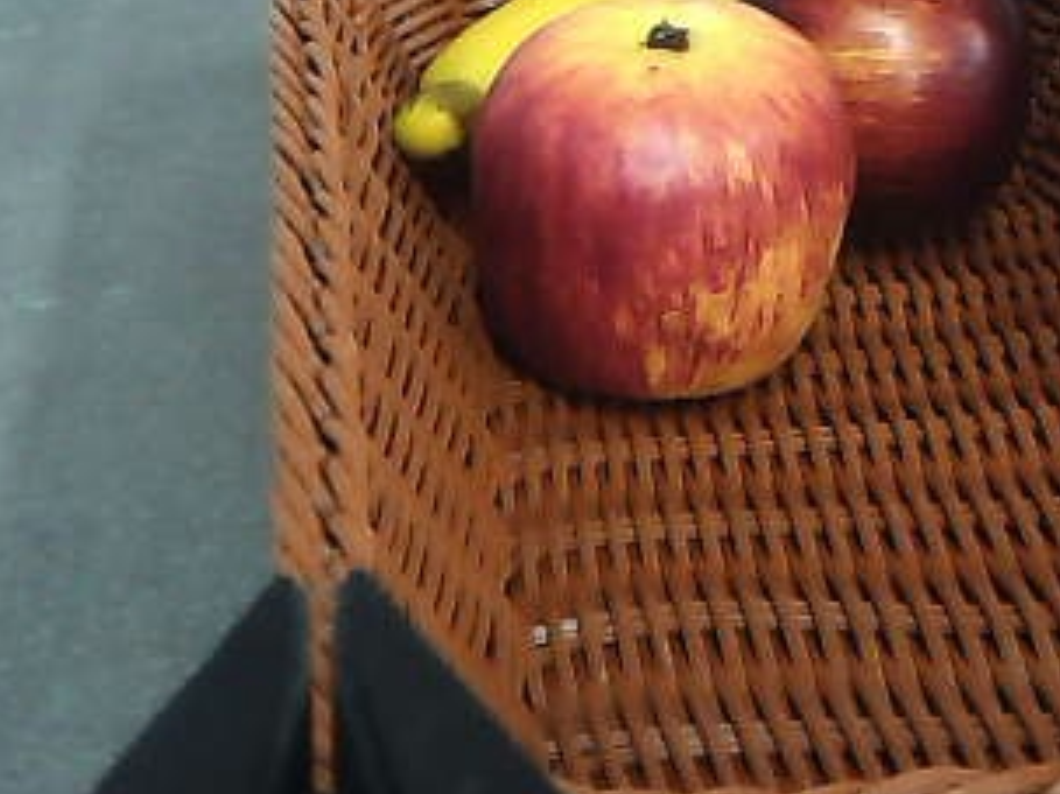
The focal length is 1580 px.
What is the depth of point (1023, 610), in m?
0.257
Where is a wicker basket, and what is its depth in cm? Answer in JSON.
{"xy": [991, 624], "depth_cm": 25.5}
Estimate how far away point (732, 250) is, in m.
0.269
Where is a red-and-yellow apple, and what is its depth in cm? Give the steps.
Position in the image: (659, 152)
Endpoints: (474, 195), (848, 195)
Apparent span = 848 − 474 = 374 px
True span ≈ 6.5 cm
Distance from the camera = focal length × true span / apparent span = 1580 × 6.5 / 374 = 27.5 cm
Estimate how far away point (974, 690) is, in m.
0.244
